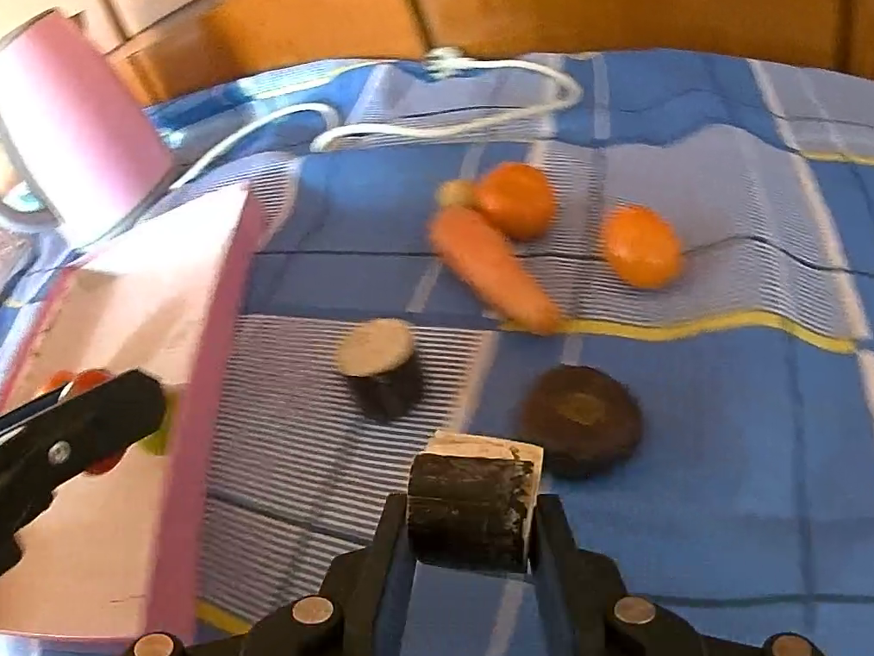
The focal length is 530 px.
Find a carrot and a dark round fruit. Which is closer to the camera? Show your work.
Carrot: pixel (465, 241), depth ≈ 24.3 cm
Dark round fruit: pixel (580, 413), depth ≈ 17.1 cm
Compare the depths: 17.1 < 24.3
Closer to the camera: dark round fruit
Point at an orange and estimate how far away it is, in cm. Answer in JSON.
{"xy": [643, 249], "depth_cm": 21.2}
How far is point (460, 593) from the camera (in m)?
0.159
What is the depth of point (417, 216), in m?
0.297
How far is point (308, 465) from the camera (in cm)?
20.5
